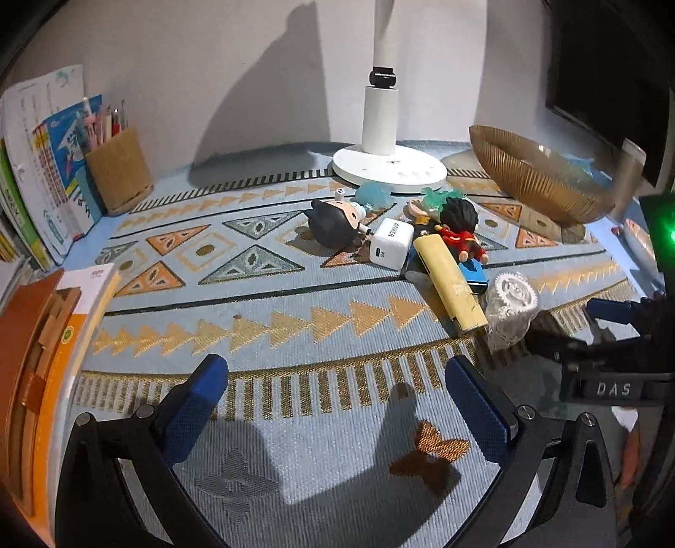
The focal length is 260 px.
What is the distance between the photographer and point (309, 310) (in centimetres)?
17.1

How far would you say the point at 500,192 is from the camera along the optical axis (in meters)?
0.31

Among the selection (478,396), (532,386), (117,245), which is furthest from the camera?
(117,245)

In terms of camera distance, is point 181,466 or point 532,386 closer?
point 181,466

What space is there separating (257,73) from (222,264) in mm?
307

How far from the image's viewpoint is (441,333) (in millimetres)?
156

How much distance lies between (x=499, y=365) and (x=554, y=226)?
0.27 m

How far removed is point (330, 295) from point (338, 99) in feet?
1.08

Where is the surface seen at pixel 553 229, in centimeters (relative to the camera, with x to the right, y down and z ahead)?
(29.4, -7.0, 25.2)

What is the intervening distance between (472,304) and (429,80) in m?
0.39

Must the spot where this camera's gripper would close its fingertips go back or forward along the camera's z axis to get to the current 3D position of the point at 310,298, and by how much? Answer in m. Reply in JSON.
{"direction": "forward", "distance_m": 0.047}

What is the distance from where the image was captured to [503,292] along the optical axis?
6.33 inches

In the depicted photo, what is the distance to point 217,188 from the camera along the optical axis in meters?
0.31

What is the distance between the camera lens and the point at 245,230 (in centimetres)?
23.6

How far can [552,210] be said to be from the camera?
0.748 ft

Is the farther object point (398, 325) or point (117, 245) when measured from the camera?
point (117, 245)

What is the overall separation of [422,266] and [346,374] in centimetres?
9.6

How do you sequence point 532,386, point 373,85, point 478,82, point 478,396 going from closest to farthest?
point 478,396, point 532,386, point 373,85, point 478,82

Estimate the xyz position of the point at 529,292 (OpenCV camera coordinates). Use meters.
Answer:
(0.152, 0.009, 0.161)

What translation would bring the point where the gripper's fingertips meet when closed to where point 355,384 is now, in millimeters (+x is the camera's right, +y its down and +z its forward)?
(12, 22, 4)

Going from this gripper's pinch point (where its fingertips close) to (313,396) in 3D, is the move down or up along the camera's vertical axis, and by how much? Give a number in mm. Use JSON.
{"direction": "down", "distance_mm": 27}

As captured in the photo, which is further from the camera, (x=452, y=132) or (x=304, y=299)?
(x=452, y=132)

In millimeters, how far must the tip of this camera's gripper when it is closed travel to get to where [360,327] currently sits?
35

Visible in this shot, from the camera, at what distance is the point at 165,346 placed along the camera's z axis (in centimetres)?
14.7

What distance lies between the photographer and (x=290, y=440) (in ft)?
0.37

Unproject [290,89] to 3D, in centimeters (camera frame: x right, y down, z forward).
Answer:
(-6.8, -29.0, 31.1)

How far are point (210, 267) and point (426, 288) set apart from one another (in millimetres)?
173
